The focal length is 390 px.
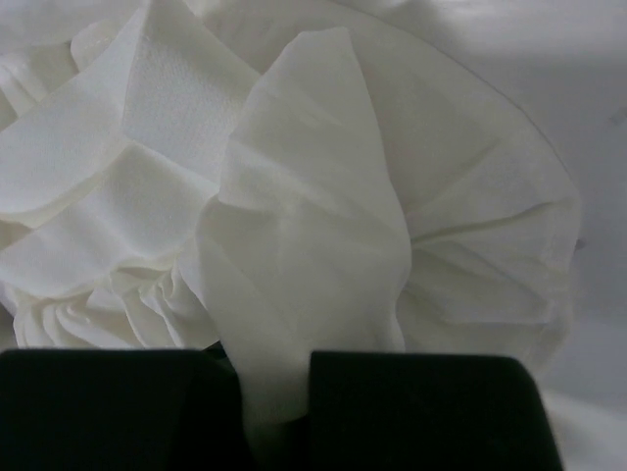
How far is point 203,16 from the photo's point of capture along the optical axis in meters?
0.11

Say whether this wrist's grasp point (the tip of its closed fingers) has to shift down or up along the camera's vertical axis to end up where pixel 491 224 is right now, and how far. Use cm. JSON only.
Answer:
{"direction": "up", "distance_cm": 2.1}

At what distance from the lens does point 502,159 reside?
9.3 centimetres

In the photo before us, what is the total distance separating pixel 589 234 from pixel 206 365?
0.317 feet

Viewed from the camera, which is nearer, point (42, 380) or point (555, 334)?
point (42, 380)

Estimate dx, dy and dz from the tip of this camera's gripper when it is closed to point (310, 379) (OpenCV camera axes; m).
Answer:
(0.005, -0.007, -0.116)

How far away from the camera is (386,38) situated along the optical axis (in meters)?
0.09

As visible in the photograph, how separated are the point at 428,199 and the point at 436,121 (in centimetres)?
2.1

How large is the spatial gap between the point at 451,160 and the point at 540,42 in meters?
0.03

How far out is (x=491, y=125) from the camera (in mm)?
92

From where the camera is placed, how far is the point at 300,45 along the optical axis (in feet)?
0.34

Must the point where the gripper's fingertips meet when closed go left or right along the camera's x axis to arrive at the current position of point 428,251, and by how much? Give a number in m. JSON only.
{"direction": "right", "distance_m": 0.037}

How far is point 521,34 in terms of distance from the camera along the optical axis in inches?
3.09

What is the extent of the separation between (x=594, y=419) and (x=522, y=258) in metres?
0.07

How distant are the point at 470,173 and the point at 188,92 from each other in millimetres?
84

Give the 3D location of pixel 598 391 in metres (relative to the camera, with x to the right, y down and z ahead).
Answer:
(0.086, 0.049, 0.119)

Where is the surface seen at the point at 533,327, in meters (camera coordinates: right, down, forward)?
(0.062, 0.028, 0.111)

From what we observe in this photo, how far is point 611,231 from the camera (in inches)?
3.57

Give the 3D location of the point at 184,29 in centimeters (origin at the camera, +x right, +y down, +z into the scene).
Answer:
(-4.0, -5.9, 11.1)

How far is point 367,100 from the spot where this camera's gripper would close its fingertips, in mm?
74

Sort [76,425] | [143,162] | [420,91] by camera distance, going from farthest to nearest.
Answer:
[143,162] > [420,91] > [76,425]

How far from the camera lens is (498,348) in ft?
0.38

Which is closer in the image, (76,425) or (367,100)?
(76,425)

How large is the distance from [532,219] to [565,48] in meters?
0.04

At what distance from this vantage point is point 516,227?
0.325 feet

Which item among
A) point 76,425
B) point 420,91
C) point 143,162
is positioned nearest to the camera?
point 76,425
